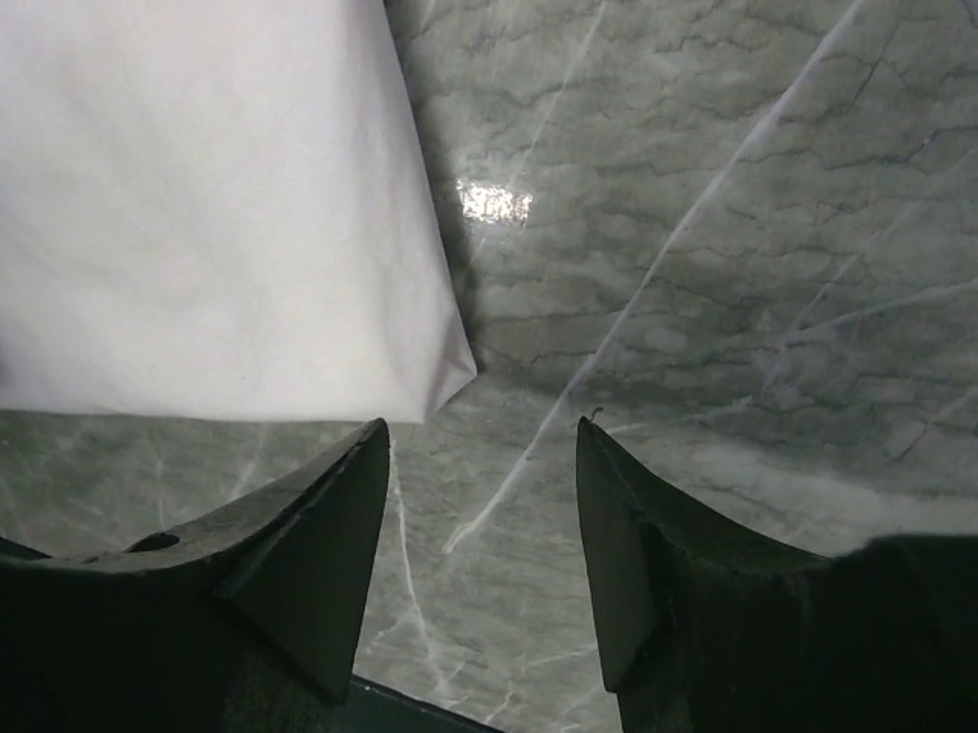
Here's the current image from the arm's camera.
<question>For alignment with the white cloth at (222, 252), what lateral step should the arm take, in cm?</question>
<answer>From here, 7.1 centimetres to the left.</answer>
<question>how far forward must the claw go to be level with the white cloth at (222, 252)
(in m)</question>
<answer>Roughly 0.045 metres ahead of the tips.</answer>
